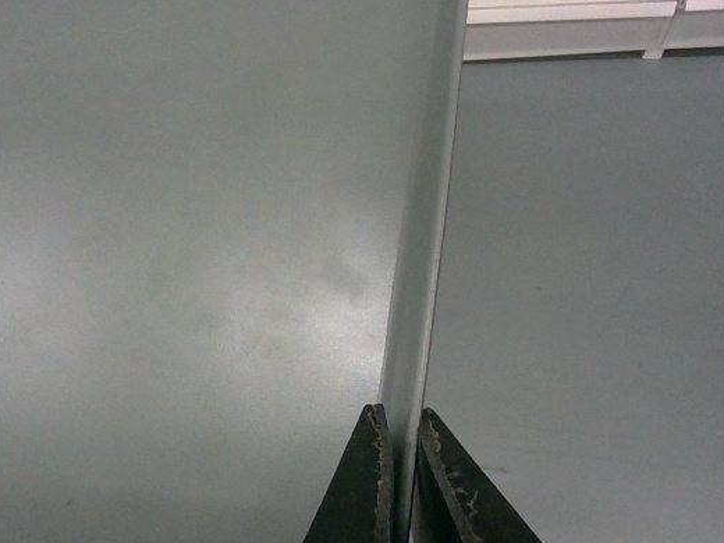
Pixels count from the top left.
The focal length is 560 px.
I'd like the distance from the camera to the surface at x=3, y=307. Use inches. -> around 5.1 inches
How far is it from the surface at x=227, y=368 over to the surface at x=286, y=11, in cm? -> around 9.7 centimeters
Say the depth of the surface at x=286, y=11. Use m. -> around 0.151 meters
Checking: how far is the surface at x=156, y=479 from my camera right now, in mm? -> around 109 millimeters
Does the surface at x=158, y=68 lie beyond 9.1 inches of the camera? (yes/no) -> no
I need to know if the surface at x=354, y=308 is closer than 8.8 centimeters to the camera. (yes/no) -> no
